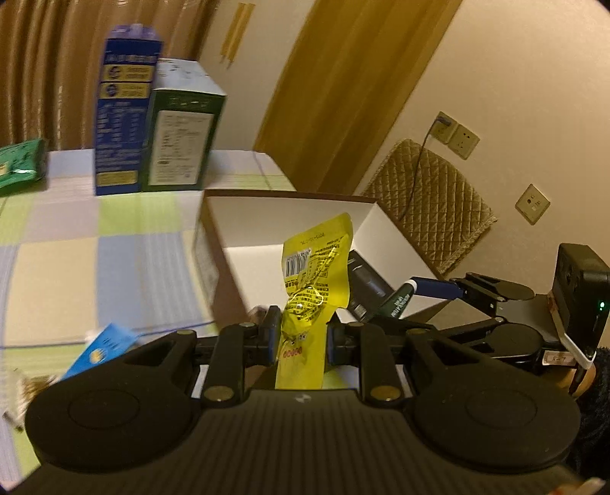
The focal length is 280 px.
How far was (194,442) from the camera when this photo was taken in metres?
0.042

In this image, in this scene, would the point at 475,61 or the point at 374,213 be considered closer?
the point at 374,213

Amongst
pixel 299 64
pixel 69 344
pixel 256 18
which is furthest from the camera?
pixel 256 18

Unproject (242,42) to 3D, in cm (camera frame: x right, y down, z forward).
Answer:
(-19.6, -66.2, 74.9)

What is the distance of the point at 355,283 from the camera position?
446 millimetres

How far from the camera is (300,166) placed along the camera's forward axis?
0.867 meters

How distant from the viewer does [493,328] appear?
0.535ft

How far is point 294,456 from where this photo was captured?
0.041 metres

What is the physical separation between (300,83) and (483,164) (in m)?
0.578

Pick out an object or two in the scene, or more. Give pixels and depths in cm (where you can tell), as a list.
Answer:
- yellow snack pouch [315,282]: 15.1 cm
- green carton [179,130]: 41.2 cm
- blue tube [99,352]: 22.4 cm
- open white-lined box [244,213]: 41.3 cm
- checked tablecloth [57,267]
- green pack [17,164]

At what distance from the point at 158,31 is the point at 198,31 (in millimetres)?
194

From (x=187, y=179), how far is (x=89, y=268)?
0.251 metres

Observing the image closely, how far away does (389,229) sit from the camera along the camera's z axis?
517 millimetres

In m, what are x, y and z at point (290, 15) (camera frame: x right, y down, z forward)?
(-0.030, -0.583, 0.552)

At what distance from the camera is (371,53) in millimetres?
658

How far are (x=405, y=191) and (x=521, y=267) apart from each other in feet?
1.465

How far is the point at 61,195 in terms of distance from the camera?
1.193 feet

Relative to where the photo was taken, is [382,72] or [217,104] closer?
[217,104]
